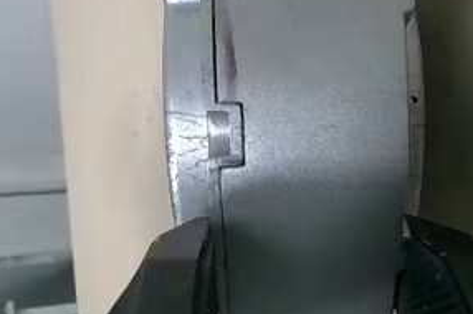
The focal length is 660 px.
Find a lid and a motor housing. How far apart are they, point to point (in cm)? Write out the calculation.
Lid: at (301, 99), depth ≈ 8.5 cm
Motor housing: at (191, 65), depth ≈ 9.1 cm
Gap across the image ≈ 1.6 cm
Depth gap = 9.1 - 8.5 = 0.6 cm
Total distance = √(gap across the image² + depth gap²) = √(1.6² + 0.6²) = 1.7 cm
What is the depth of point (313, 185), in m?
0.086
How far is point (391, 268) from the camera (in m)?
0.089
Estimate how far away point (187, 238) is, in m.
0.083
